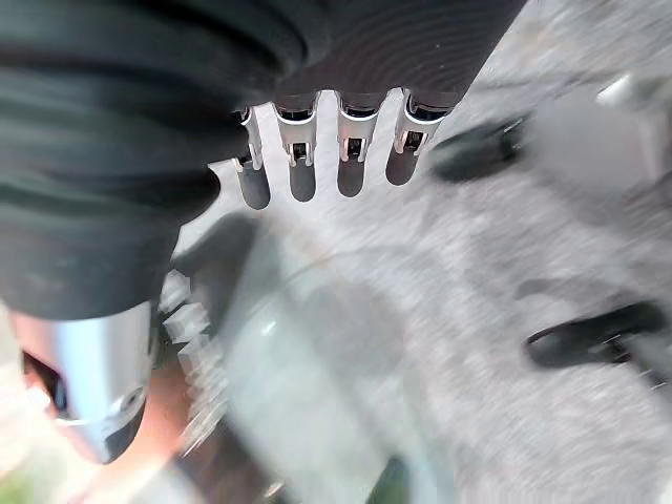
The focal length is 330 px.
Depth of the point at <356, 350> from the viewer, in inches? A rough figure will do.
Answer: Roughly 28 in.
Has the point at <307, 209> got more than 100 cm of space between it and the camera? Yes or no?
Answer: No
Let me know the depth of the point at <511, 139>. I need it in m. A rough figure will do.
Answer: Depth: 0.47 m.
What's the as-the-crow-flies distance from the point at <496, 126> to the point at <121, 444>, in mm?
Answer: Straight line: 563 mm.
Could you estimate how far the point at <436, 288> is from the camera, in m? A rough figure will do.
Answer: It's about 0.60 m away.
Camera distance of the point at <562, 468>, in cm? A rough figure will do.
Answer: 63 cm from the camera.
